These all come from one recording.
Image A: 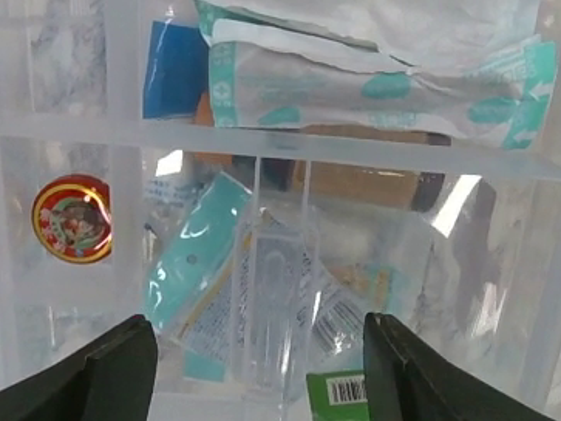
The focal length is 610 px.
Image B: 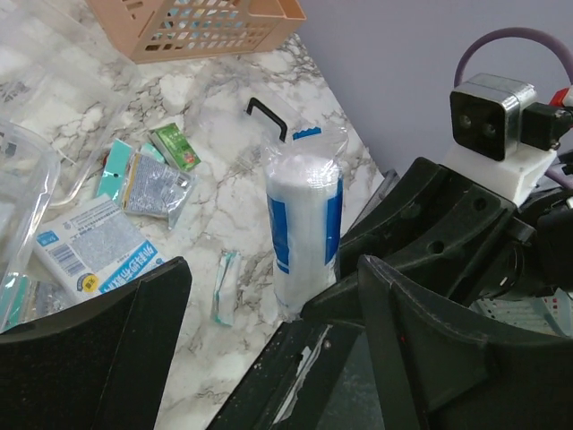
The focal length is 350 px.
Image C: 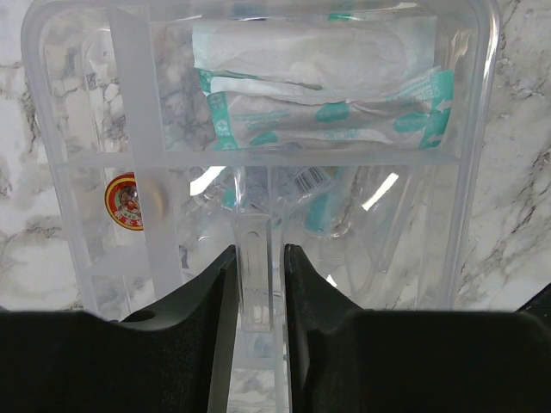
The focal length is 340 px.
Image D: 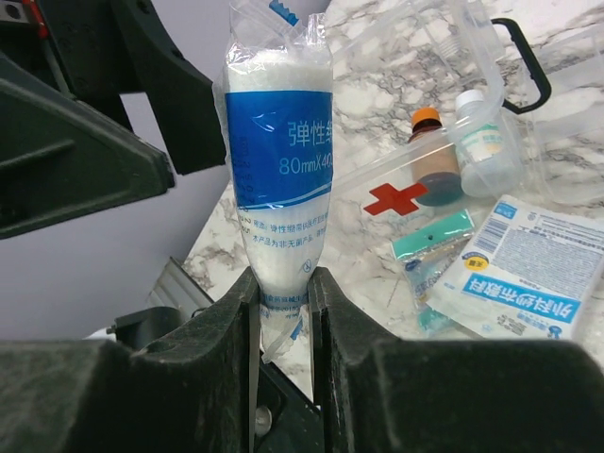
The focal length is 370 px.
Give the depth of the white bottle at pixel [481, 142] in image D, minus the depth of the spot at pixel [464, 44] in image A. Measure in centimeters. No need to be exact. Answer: 13 centimetres
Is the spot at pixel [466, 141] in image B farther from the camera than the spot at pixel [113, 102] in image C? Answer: nope
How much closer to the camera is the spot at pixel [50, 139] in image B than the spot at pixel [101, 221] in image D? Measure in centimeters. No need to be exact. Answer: 25 centimetres
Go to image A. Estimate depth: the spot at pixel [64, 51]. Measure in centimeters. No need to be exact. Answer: 27 centimetres
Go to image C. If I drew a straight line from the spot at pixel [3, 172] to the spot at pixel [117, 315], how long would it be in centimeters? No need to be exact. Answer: 19 centimetres
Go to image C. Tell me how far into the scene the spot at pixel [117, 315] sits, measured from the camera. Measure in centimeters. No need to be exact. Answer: 35 centimetres
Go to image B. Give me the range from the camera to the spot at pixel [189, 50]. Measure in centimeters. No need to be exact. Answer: 48 centimetres
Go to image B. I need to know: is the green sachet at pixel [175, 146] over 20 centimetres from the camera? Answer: yep
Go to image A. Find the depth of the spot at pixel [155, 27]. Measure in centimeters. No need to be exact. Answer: 23 centimetres
